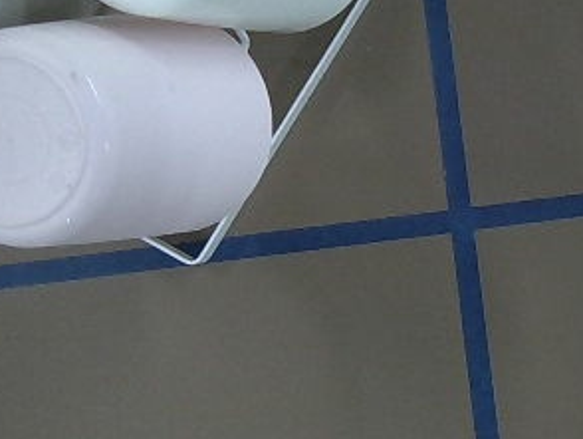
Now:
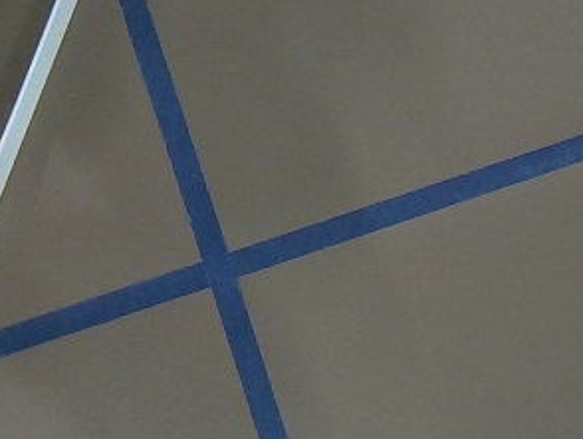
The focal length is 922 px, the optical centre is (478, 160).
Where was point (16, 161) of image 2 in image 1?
[312, 95]
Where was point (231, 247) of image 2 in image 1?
[473, 203]
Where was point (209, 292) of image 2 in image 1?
[449, 237]
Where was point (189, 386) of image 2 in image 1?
[418, 312]
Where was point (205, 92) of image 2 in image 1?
[477, 68]
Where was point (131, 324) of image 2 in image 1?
[380, 250]
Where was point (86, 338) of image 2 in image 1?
[341, 254]
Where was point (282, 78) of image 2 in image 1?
[543, 69]
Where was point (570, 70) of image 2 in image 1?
out of view
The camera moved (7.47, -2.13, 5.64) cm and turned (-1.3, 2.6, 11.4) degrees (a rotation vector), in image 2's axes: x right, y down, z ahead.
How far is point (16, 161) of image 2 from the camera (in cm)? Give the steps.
Match in image 1: (312, 95)
Lens distortion: small
Without the rotation = (312, 95) rotated by (1.3, -2.6, -11.4) degrees = (257, 112)
Parallax in x = 257 - 16 = 241 px
Pixels from centre = 257 - 478 = -221 px
Depth = (focal length × move right - pixels from centre × move ahead) / parallax = (922 × 7.47 - (-221) × 5.64) / 241 = (6887.34 - (-1246.44)) / 241 = 8133.78 / 241 = 33.8 cm
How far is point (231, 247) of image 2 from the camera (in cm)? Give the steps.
Match in image 1: (473, 203)
Lens distortion: small
Without the rotation = (473, 203) rotated by (1.3, -2.6, -11.4) degrees = (438, 187)
Parallax in x = 438 - 231 = 207 px
Pixels from centre = 438 - 478 = -40 px
Depth = (focal length × move right - pixels from centre × move ahead) / parallax = (922 × 7.47 - (-40) × 5.64) / 207 = (6887.34 - (-225.6)) / 207 = 7112.94 / 207 = 34.4 cm
